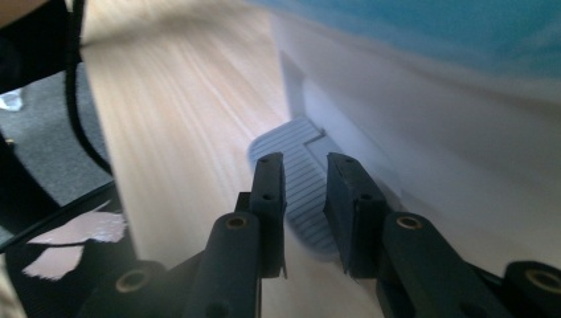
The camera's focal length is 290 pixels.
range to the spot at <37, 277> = 0.232 metres
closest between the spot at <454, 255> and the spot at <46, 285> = the spot at <454, 255>
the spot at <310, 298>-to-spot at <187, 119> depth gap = 0.076 metres
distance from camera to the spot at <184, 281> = 0.060 metres
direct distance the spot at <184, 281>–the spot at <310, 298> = 0.084 metres
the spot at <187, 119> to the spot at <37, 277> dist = 0.182 metres
